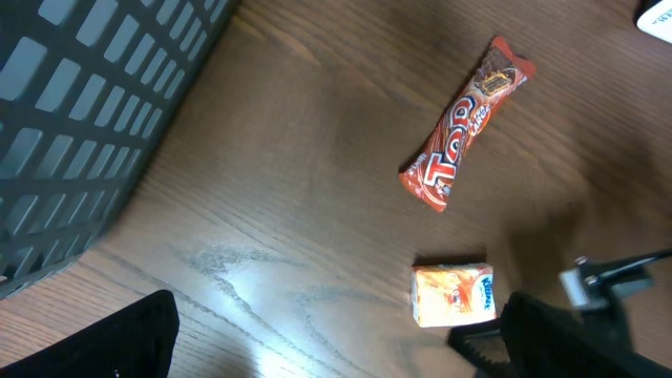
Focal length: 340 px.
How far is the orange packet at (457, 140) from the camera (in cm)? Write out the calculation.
Actual size ≈ 17.6 cm
Opposite edges: (418, 196), (516, 56)
Size in the image = sqrt((516 - 418)^2 + (196 - 56)^2) = 171 px
Distance = focal length * actual size / size in the image = 340 * 17.6 / 171 = 35.0 cm
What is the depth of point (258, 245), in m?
0.332
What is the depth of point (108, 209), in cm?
28.7
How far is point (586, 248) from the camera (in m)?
0.354
